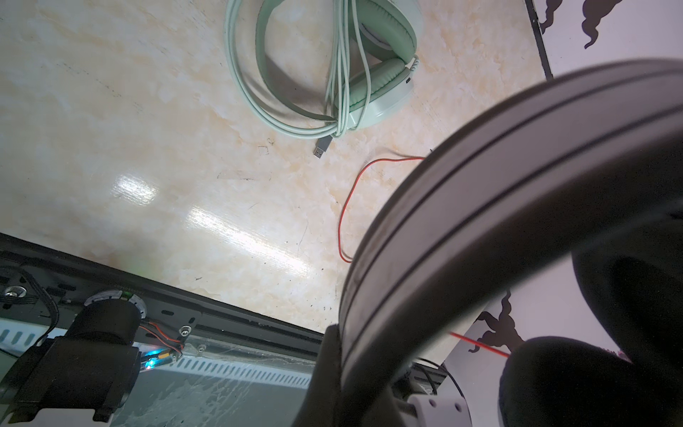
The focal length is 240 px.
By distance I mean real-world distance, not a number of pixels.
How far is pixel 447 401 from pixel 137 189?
1.193ft

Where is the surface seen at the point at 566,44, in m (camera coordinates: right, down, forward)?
(0.453, -0.303, 0.488)

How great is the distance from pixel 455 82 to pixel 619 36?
1.012 ft

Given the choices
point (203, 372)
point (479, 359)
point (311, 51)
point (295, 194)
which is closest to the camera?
point (311, 51)

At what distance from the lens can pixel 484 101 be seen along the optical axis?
469mm

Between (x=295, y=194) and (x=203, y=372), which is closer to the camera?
(x=295, y=194)

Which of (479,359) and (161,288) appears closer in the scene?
(161,288)

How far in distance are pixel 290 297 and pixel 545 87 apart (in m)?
0.450

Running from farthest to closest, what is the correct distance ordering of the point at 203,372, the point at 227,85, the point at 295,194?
the point at 203,372, the point at 295,194, the point at 227,85

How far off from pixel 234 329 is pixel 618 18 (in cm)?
83.0

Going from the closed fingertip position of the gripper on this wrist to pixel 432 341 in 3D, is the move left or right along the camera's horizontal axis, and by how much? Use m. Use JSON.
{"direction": "right", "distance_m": 0.019}

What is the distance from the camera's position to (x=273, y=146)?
0.336 meters

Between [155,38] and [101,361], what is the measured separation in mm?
294

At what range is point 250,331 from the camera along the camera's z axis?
0.426m

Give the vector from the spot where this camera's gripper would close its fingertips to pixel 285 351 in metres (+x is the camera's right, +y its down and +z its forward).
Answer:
(-0.119, 0.225, 0.380)

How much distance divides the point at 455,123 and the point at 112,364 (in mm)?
557

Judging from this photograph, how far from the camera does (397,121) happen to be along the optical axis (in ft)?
1.325

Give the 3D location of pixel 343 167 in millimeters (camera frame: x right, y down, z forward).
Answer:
(-3, -55, 391)

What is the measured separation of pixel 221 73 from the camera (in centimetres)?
28.3

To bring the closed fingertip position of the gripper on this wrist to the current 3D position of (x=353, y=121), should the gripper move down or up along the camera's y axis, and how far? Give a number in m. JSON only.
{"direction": "up", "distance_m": 0.145}

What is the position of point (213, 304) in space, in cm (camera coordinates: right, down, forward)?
(-21.0, 15.2, 38.0)

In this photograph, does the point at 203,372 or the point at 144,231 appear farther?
the point at 203,372

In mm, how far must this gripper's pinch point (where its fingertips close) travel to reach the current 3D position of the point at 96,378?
252

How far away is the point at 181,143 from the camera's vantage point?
290 millimetres

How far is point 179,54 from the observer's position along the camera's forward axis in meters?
0.262

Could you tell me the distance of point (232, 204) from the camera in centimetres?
34.0

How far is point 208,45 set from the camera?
269 mm
